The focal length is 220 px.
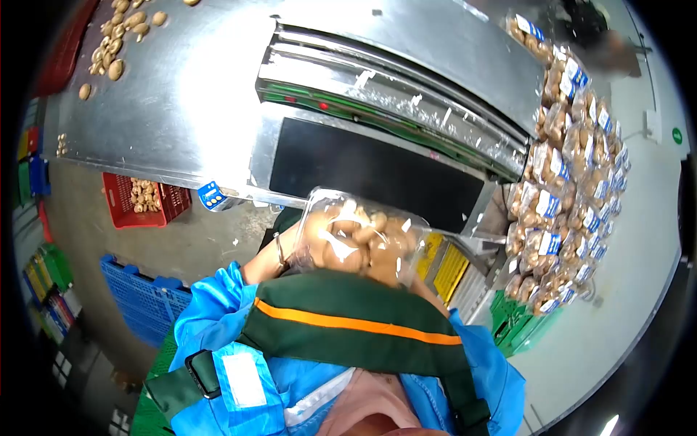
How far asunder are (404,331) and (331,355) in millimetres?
74

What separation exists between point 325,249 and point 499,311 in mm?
1307

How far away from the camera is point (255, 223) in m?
1.354

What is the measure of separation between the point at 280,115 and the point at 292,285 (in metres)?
0.247

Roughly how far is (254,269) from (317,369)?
221mm

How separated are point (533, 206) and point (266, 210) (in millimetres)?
1332

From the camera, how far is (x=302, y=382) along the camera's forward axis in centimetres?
13.3

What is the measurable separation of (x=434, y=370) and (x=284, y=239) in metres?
0.289

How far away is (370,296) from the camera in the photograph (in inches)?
8.82

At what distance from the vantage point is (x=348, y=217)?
0.948ft

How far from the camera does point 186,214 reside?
1205 mm

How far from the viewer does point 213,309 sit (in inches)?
9.61

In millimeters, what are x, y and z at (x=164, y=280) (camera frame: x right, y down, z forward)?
(-1643, 597, 1318)

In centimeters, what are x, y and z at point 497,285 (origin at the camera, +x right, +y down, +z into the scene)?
(56.7, 29.6, 73.0)

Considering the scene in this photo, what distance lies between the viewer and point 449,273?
152.2cm

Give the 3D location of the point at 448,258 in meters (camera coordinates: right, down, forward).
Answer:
(0.699, 0.360, 1.569)

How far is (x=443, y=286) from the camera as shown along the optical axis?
156.5cm

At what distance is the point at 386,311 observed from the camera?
209 millimetres
